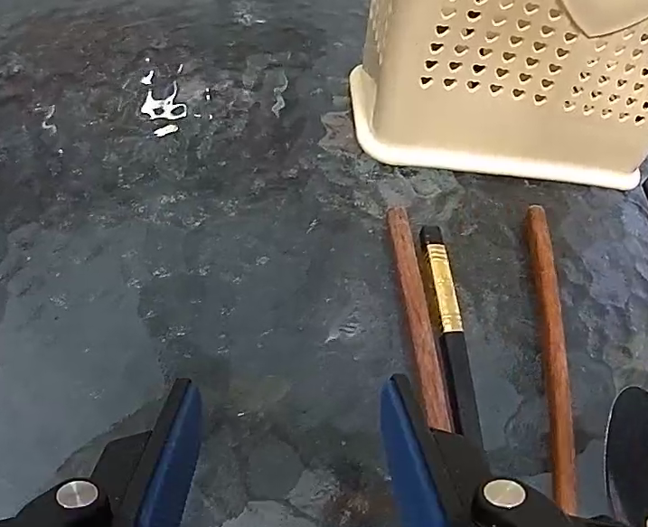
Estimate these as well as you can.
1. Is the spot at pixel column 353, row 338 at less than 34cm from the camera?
yep
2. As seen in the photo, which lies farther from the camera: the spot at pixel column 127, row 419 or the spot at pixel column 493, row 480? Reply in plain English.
For the spot at pixel column 127, row 419 versus the spot at pixel column 493, row 480, the deeper object is the spot at pixel column 127, row 419.
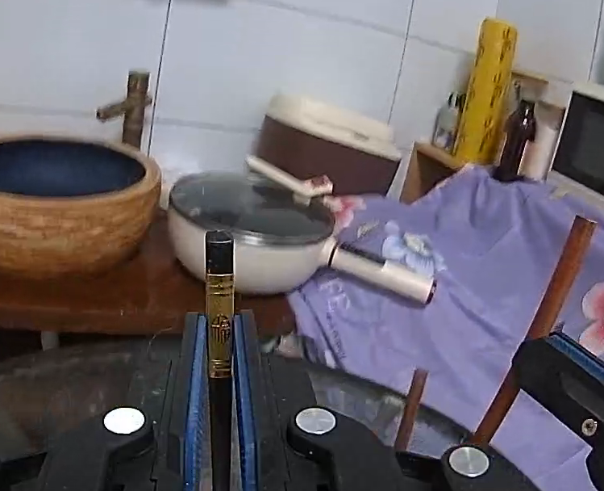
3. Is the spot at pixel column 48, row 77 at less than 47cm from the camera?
nope
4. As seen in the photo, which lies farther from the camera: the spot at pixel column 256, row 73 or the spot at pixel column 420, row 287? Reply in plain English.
For the spot at pixel column 256, row 73 versus the spot at pixel column 420, row 287, the deeper object is the spot at pixel column 256, row 73.
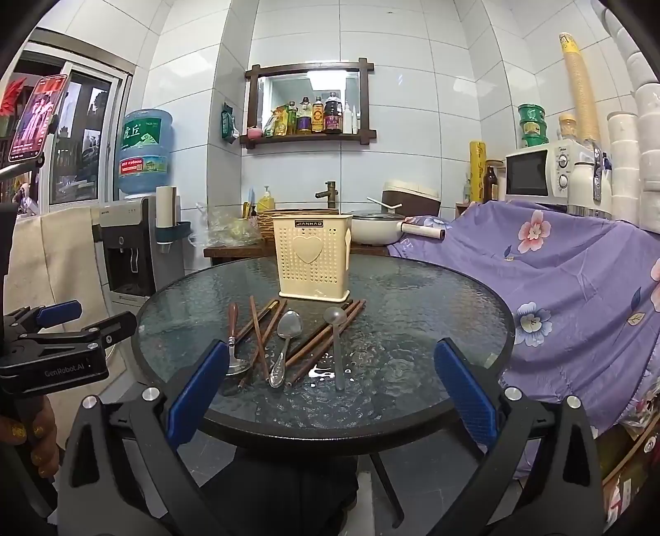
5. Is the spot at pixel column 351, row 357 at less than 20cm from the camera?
nope
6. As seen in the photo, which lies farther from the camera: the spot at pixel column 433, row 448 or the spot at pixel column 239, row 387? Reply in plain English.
For the spot at pixel column 433, row 448 versus the spot at pixel column 239, row 387, the deeper object is the spot at pixel column 433, row 448.
